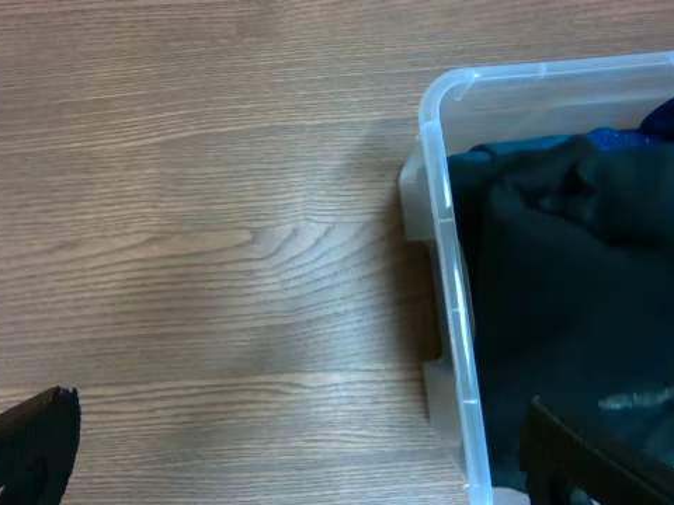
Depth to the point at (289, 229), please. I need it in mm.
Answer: 390 mm
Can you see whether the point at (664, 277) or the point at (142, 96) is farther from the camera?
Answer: the point at (142, 96)
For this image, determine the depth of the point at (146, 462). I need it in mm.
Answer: 359 mm
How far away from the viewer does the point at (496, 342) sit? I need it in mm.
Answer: 281 mm
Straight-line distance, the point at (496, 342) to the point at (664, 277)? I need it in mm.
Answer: 110 mm
